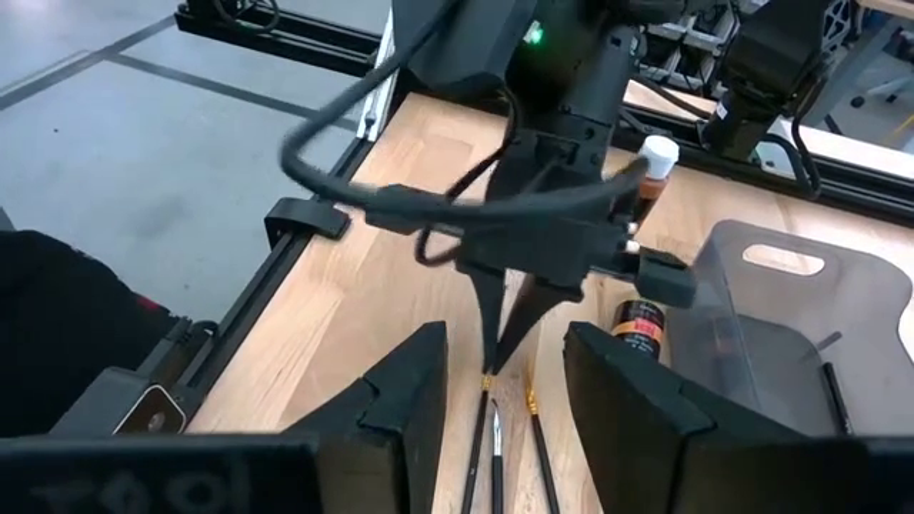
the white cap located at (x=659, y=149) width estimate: 3 cm.
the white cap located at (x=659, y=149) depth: 34 cm.
